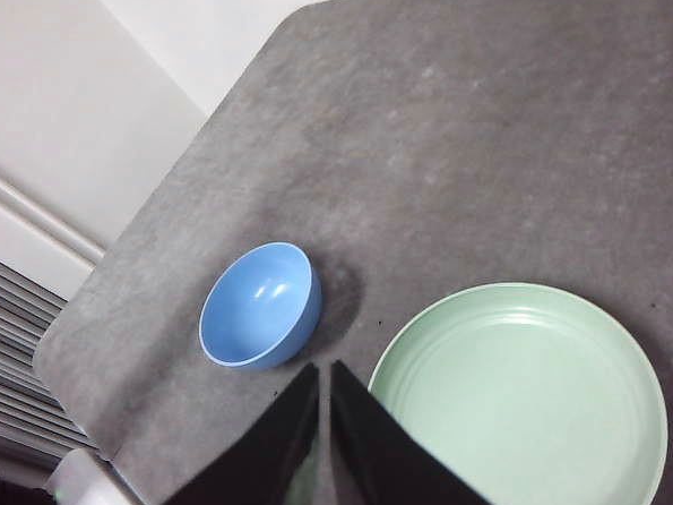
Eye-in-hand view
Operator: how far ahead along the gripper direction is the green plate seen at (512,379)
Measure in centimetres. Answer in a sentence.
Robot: The forward distance from the fingertips along the gripper's axis to the green plate seen at (512,379) is 21.0 centimetres.
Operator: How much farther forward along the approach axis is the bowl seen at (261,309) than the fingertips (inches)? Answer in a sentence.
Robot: Measured along the approach axis, the fingertips are short of the bowl seen at (261,309) by 15.1 inches.
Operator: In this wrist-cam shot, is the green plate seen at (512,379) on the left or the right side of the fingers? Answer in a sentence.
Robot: With respect to the fingers, the green plate seen at (512,379) is located on the right.
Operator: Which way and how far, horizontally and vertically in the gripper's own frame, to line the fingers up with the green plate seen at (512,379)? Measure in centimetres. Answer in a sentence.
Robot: To line the gripper up with the green plate seen at (512,379) in its own frame, it should move 13.8 centimetres to the right and 14.6 centimetres down.
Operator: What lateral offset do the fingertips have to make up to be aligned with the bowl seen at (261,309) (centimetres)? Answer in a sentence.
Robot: Lining my fingers up with the bowl seen at (261,309) takes a sideways move of 6.5 centimetres to the left.
